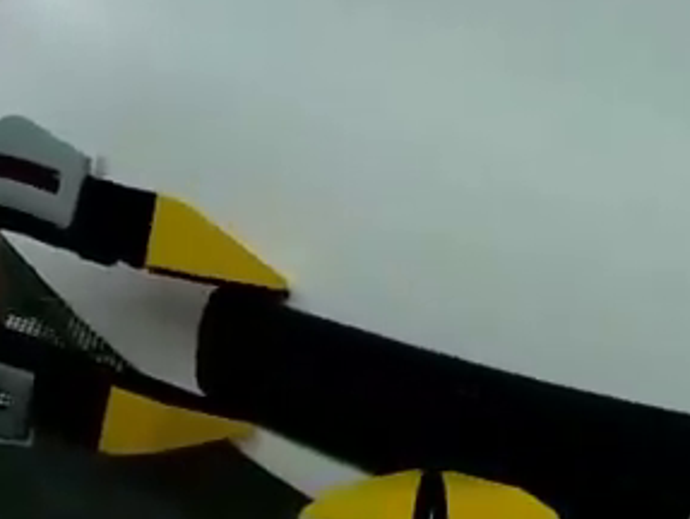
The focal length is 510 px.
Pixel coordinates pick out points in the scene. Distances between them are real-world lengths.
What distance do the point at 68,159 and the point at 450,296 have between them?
11.7cm

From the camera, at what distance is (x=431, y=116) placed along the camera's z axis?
0.16 metres

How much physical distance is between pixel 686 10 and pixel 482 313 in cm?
13.2

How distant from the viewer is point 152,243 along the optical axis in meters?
0.13

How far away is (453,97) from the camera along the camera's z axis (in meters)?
0.16

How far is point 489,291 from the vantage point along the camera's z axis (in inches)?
5.55

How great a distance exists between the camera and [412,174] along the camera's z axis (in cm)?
15.9

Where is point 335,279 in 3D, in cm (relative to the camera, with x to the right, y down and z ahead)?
(-0.3, 0.7, 16.1)

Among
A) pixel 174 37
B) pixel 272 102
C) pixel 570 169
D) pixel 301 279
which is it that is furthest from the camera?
pixel 174 37

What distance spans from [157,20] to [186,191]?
116 millimetres

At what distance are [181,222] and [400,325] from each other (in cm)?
7.0

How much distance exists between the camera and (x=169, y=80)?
219mm

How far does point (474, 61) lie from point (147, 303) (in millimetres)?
152

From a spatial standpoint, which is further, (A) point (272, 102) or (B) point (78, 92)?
(B) point (78, 92)

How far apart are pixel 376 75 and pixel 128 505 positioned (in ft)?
0.60

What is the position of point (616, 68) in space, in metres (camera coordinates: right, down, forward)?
(0.088, -0.063, 0.140)

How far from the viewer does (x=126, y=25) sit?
25.2 cm

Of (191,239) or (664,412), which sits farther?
(191,239)

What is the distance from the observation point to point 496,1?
0.16 m

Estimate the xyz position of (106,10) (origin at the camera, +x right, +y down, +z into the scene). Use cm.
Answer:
(-15.7, -15.1, 26.8)

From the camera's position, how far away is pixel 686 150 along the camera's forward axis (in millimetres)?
125

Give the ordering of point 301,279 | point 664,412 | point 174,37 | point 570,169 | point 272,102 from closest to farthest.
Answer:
point 664,412 → point 570,169 → point 301,279 → point 272,102 → point 174,37

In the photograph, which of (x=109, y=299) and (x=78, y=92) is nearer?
(x=109, y=299)
